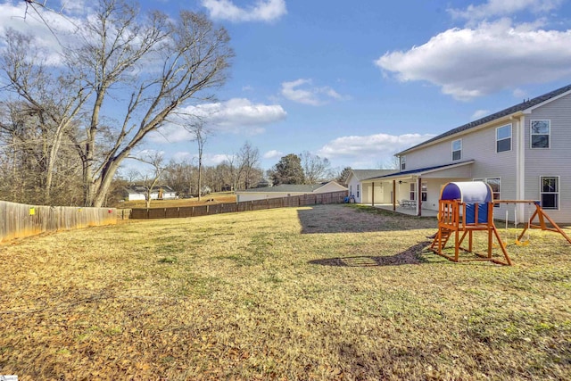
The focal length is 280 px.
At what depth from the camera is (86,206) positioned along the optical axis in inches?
727

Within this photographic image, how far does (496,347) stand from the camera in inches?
114

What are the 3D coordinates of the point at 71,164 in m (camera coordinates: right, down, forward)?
(-13.85, -1.68, 18.02)

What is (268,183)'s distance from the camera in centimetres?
6794

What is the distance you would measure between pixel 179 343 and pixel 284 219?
13011 millimetres

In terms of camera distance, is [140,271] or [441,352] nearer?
[441,352]

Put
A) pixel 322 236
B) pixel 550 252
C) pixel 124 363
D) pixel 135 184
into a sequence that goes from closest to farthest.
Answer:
pixel 124 363 < pixel 550 252 < pixel 322 236 < pixel 135 184

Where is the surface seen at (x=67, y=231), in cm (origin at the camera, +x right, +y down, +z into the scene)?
(-1031, 194, 1313)

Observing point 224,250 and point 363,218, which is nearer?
point 224,250

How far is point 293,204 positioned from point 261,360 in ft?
94.6

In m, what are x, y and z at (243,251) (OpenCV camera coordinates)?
(-1.18, 1.70, 7.77)

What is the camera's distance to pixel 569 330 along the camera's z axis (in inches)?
125

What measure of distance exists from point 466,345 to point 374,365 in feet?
3.61

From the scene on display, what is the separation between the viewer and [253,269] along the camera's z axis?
5.95 m

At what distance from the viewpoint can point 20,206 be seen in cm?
991

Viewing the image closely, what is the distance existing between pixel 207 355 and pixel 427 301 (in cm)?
315

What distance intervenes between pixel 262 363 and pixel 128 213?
27.4m

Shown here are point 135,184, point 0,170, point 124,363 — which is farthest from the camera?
point 135,184

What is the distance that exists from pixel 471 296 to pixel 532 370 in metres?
1.81

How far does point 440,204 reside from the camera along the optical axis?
732 cm

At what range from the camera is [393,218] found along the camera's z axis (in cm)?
1441

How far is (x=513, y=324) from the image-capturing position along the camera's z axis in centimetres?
335
